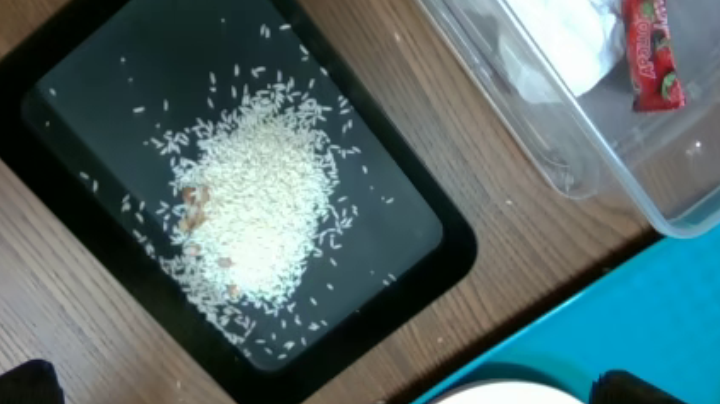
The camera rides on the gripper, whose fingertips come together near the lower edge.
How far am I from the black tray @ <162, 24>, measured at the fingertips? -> Roughly 29.9 cm.
